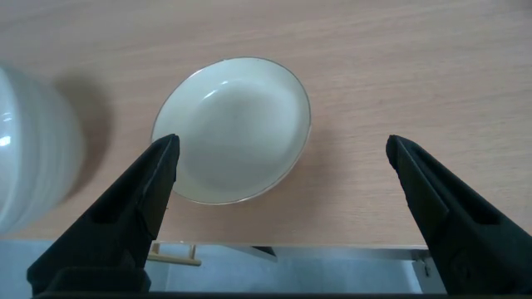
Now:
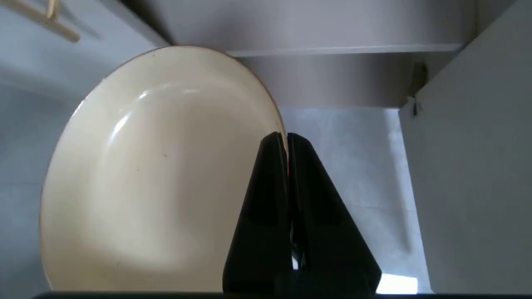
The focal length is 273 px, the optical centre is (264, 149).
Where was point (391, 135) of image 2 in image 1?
[410, 281]
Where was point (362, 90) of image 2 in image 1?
hidden
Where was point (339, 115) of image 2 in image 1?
[360, 261]
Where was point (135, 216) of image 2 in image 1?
out of view
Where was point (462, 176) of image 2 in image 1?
out of view
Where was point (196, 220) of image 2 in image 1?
out of view
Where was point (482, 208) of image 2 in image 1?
out of view
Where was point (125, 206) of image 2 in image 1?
out of view
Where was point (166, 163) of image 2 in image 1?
out of view
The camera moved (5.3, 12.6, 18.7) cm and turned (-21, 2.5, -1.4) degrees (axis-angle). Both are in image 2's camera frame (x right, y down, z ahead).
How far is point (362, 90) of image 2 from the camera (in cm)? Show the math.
Same point in image 1: hidden, so can't triangulate
Depth by eye: about 65.5 cm
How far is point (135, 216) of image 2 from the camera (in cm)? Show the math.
Same point in image 1: out of view, so can't triangulate
Depth by eye: about 17.6 cm
